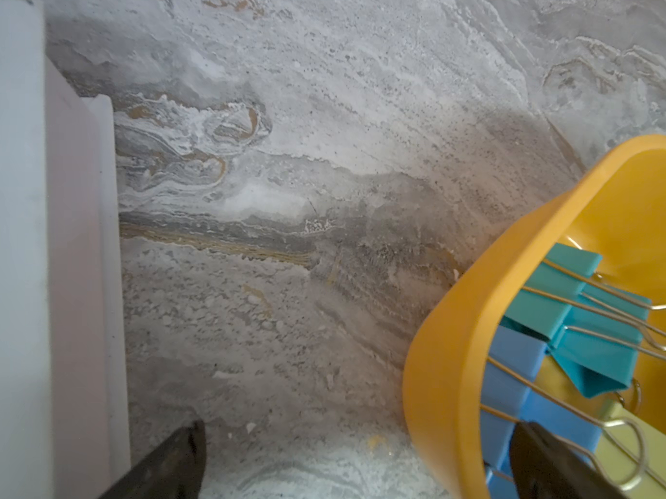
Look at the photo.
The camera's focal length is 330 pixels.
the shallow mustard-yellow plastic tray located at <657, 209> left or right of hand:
Right.
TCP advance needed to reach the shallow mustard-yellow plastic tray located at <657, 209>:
6.5 cm.
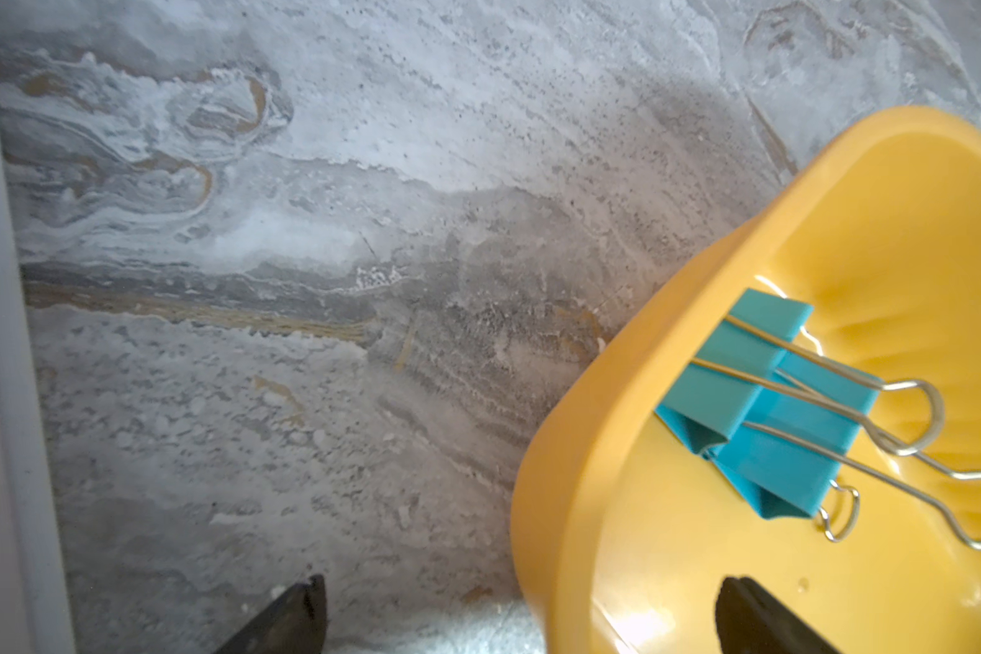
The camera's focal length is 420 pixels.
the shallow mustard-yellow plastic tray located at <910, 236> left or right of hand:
Right.
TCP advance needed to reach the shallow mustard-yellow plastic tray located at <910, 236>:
5.0 cm.
